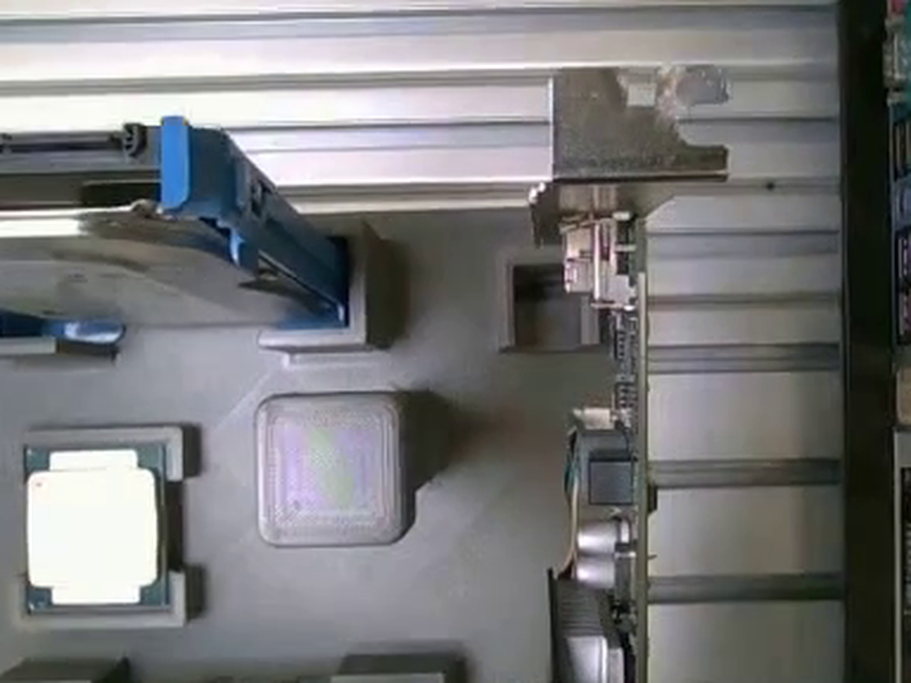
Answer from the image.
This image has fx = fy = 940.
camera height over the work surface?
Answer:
0.317m.
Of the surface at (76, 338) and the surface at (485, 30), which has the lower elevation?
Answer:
The surface at (485, 30).
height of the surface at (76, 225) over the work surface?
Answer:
0.154m.
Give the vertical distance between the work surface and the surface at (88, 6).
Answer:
0.000m.
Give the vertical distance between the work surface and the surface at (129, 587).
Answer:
0.020m.
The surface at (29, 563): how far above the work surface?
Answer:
0.021m.
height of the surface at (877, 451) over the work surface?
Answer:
0.016m.
